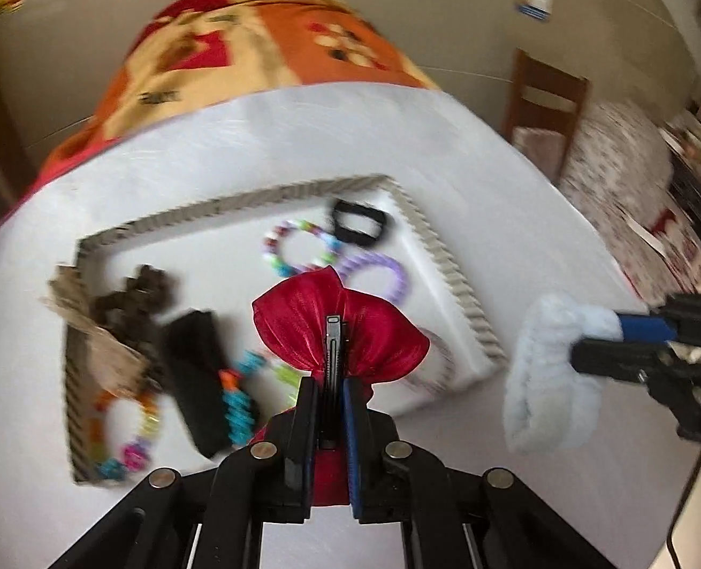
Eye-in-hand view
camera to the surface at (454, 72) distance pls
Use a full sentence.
Along the camera's viewing axis, the surface at (454, 72) is 0.758 m out.

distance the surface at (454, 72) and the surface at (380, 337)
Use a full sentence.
Measured point to point, the surface at (454, 72) and the surface at (380, 337) are 0.924 m apart.

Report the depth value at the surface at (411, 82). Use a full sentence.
From the lens, the surface at (411, 82) is about 0.467 m away.

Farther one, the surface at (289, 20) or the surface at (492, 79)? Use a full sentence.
Of the surface at (289, 20) and the surface at (492, 79), the more distant from the viewpoint is the surface at (492, 79).

